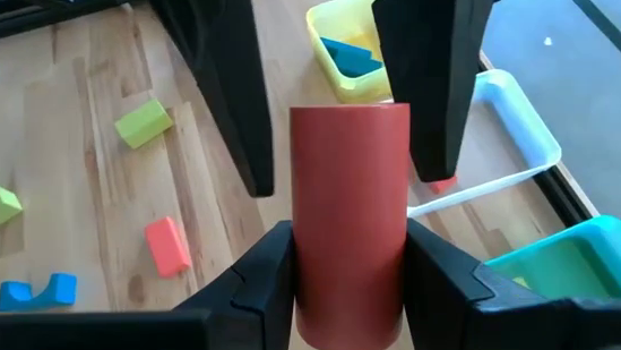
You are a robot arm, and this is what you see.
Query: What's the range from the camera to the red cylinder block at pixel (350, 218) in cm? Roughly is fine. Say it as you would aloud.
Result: Eight centimetres
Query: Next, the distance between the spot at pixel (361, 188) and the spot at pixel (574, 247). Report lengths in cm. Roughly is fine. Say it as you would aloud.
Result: Forty-three centimetres
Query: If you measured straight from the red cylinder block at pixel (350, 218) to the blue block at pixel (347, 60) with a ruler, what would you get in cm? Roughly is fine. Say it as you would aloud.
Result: Forty-three centimetres
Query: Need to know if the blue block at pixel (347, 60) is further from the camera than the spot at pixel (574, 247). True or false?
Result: True
